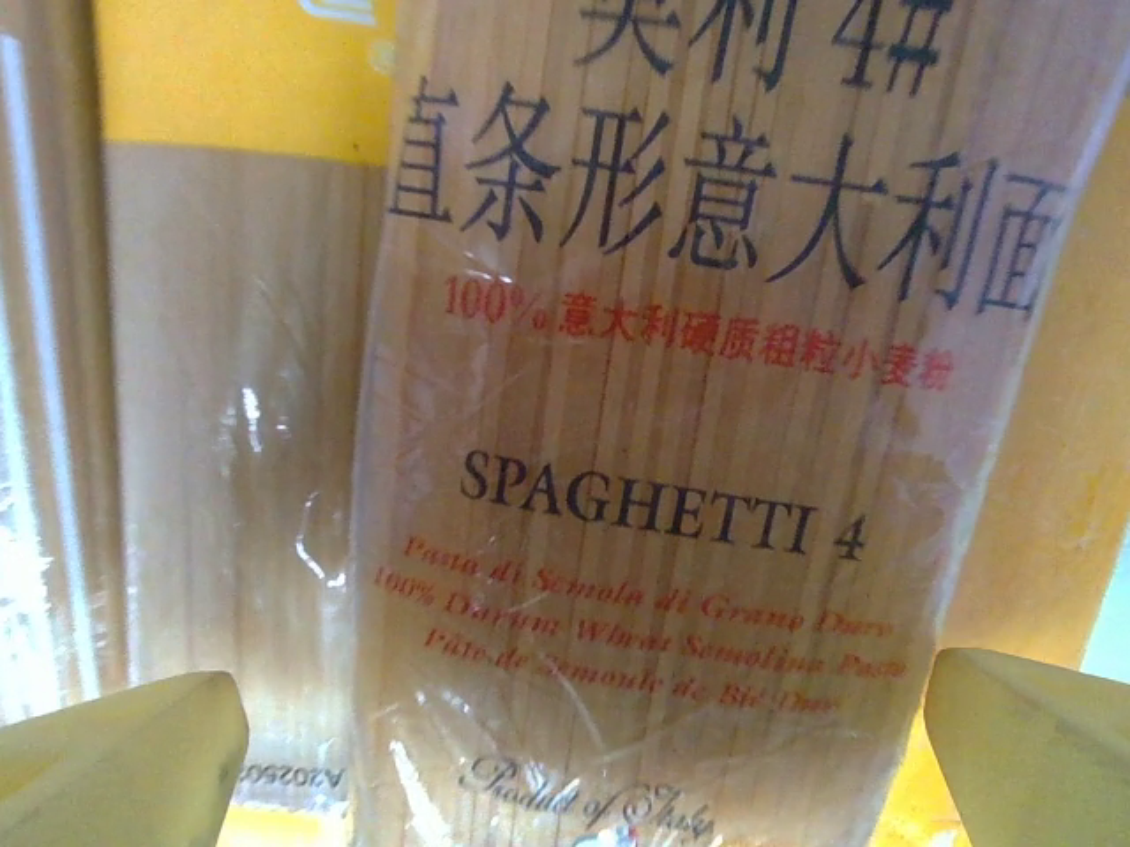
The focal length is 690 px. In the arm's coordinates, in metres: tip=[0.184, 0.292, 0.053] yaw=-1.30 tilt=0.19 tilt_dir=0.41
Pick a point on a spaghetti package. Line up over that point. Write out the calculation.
Spaghetti package: at (707, 443)
Going straight down, the gripper lands at: (582, 693)
Gap right in the picture ≈ 0.015 m
Gap up in the picture ≈ 0.037 m
Picture right, in the arm's axes = (cos(yaw), sin(yaw)) = (cos(-1.30), sin(-1.30)) = (0.267, -0.964)
Picture up, in the arm's axes = (-sin(yaw), cos(yaw)) = (0.964, 0.267)
Move = gap right * picture right + gap up * picture up = 0.015 * (0.267, -0.964) + 0.037 * (0.964, 0.267) = (0.040, -0.005) m
Target = tip + move = (0.184, 0.292) + (0.040, -0.005) = (0.224, 0.287) m
Distance to move = sqrt(0.040^2 + (-0.005)^2) = 0.040 m
Lined up before the move (within 0.02 m)? 0.040 >= 0.02, so no
